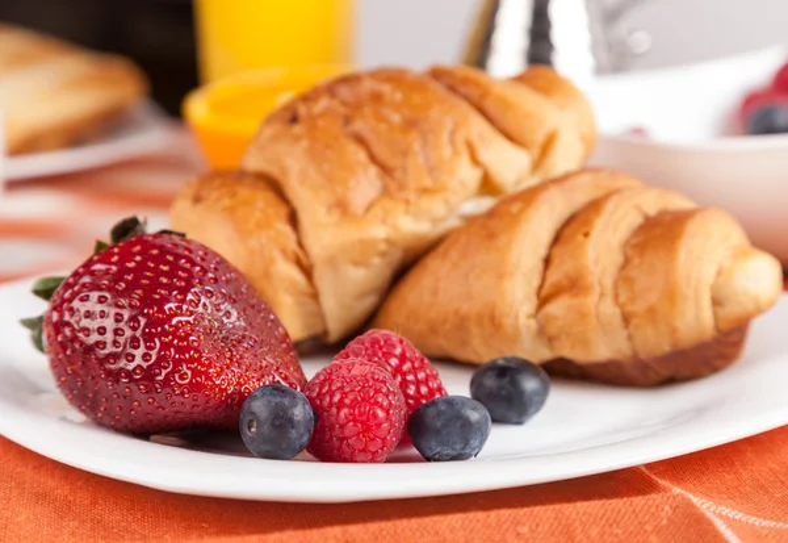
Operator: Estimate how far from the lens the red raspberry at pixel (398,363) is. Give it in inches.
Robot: 13.2
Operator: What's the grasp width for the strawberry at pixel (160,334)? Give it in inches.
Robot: 1.4
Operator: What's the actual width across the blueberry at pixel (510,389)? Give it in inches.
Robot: 0.6
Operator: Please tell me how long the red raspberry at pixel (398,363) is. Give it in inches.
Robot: 0.8
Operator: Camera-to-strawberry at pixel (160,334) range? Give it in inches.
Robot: 12.6
